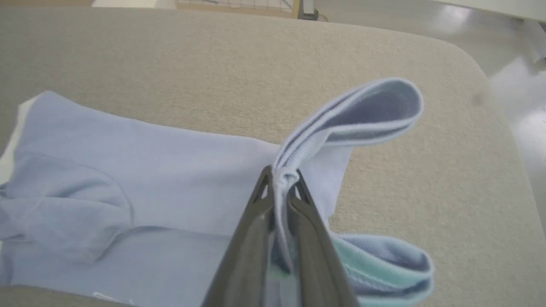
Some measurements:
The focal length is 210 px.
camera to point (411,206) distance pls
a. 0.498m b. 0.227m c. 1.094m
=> b
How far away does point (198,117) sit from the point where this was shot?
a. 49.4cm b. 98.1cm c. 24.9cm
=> c
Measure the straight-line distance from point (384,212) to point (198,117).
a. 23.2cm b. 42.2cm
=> a
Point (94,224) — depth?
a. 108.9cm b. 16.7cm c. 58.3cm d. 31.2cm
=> b
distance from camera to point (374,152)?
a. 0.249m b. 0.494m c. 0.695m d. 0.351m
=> a
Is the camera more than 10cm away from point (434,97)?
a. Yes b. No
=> a
